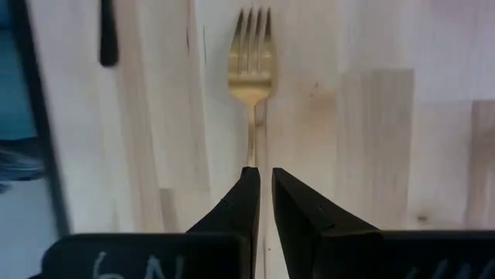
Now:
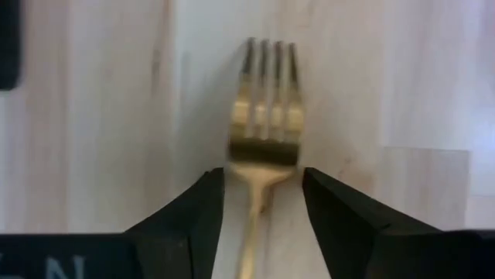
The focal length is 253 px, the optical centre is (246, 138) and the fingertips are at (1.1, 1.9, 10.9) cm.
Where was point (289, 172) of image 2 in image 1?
[268, 92]
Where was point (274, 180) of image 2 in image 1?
[259, 97]
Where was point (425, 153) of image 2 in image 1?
[376, 74]
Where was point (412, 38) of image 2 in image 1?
out of view
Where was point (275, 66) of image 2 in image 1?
[256, 26]
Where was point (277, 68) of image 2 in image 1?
[257, 27]
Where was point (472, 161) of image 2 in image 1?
[416, 76]
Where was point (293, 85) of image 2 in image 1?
[266, 38]
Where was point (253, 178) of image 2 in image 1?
[246, 97]
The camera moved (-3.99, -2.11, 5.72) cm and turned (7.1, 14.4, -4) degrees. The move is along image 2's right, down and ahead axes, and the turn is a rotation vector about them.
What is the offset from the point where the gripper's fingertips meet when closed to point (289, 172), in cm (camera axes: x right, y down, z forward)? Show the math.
Match in image 1: (268, 92)
Lens distortion: small
Corrected for the turn = (268, 92) rotated by (-7.1, -14.4, 4) degrees = (206, 123)
Shift in x = 206 - 289 = -83 px
Pixels from centre = 206 - 246 = -40 px
Depth = (focal length * move right - pixels from centre * move ahead) / shift = (253 * (-3.99) - (-40) * 5.72) / (-83) = (-1009.47 - (-228.8)) / (-83) = -780.67 / (-83) = 9.4 cm
Right of the camera = (x - centre x) * depth / focal length = (289 - 246) * 9.4 / 253 = 1.6 cm
Down from the camera = (y - centre y) * depth / focal length = (172 - 138) * 9.4 / 253 = 1.3 cm
From the fingertips = (right, down, depth) - fingertips = (1.6, 1.3, 9.4) - (1.1, 1.9, 10.9) = (0.5, -0.6, -1.5) cm
Would closing now pinch that exact spot? maybe
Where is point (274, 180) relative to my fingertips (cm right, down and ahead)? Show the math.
Match in image 1: (259, 97)
Lens distortion: small
Corrected for the turn = (259, 97) rotated by (-7.1, -14.4, 4) degrees = (197, 127)
Shift in x = 197 - 274 = -77 px
Pixels from centre = 197 - 246 = -49 px
Depth = (focal length * move right - pixels from centre * move ahead) / shift = (253 * (-3.99) - (-49) * 5.72) / (-77) = (-1009.47 - (-280.28)) / (-77) = -729.19 / (-77) = 9.5 cm
Right of the camera = (x - centre x) * depth / focal length = (274 - 246) * 9.5 / 253 = 1.1 cm
Down from the camera = (y - centre y) * depth / focal length = (180 - 138) * 9.5 / 253 = 1.6 cm
From the fingertips = (right, down, depth) - fingertips = (1.1, 1.6, 9.5) - (1.1, 1.9, 10.9) = (0.0, -0.3, -1.4) cm
Would closing now pinch that exact spot? yes
